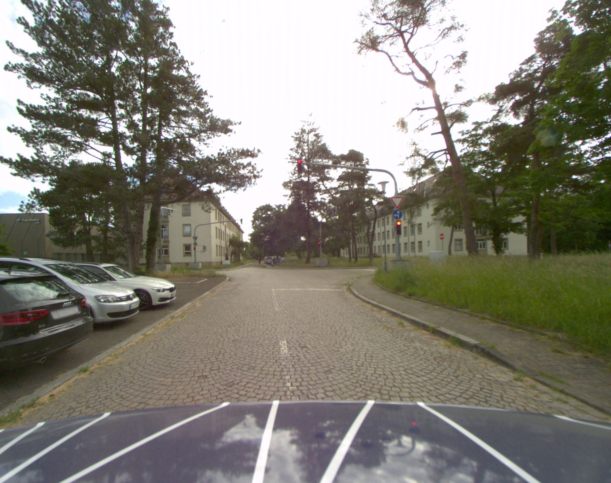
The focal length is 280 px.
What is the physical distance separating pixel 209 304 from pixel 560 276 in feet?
31.8

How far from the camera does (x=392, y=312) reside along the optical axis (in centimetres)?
818

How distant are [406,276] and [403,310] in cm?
316

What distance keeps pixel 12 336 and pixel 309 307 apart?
7.52m

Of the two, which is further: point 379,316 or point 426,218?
point 426,218

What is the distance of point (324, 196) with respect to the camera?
155ft

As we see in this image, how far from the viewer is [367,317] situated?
8.01 m

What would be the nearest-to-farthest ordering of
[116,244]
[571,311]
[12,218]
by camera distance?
[571,311] → [116,244] → [12,218]

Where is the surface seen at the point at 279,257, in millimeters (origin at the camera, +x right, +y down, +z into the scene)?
(-5739, 3357, 58859)

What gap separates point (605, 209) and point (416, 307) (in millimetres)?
16355

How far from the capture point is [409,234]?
207 feet

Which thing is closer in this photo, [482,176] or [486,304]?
[486,304]

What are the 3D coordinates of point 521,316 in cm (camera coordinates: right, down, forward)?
(430, 153, 608)

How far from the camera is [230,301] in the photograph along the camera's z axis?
10614 millimetres

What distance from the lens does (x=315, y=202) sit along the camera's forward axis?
4630 centimetres

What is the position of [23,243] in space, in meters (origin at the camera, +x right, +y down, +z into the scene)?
(-48.64, 0.23, 43.58)

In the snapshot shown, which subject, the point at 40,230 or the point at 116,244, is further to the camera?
the point at 40,230

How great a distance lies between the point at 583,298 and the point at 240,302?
8918mm

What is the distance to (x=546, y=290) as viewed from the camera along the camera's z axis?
656 centimetres

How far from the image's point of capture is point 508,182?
2684 centimetres

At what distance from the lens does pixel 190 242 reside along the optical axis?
155 ft

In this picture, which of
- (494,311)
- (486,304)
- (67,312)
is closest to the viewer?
(67,312)

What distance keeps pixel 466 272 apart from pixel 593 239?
283 ft
